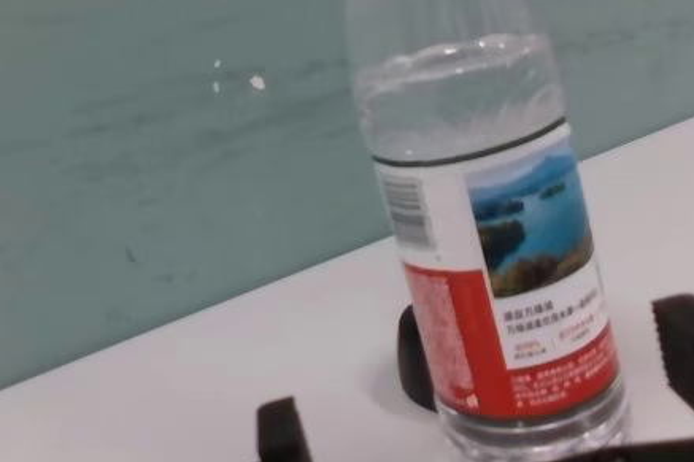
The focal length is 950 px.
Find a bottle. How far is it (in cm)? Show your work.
Position in the image: (454, 75)
Edges: (374, 157), (564, 113)
Size in the image = √((564 − 374)² + (157 − 113)²) = 195 px
Physical size ≈ 5.9 cm
Distance from the camera = focal length × physical size / size in the image = 950 × 5.9 / 195 = 28.7 cm
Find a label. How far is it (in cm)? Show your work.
Position in the image: (491, 224)
Edges: (474, 156), (531, 417)
Size in the image = √((531 − 474)² + (417 − 156)²) = 267 px
Physical size ≈ 8.7 cm
Distance from the camera = focal length × physical size / size in the image = 950 × 8.7 / 267 = 31.0 cm
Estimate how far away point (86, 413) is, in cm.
48.7
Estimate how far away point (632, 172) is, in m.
0.624
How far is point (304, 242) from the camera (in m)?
0.606
